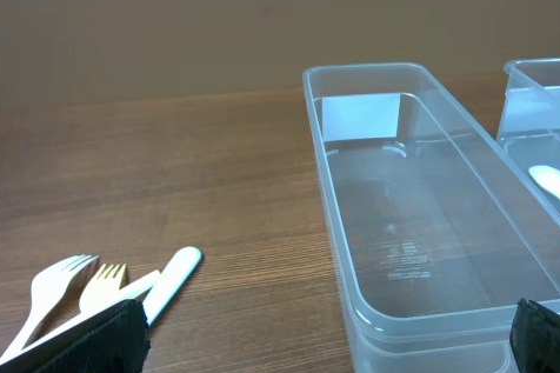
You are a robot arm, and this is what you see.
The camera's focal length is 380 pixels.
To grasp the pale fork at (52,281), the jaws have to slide left.
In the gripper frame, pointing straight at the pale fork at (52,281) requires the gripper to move down.
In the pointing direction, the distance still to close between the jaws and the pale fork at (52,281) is 0.15m.
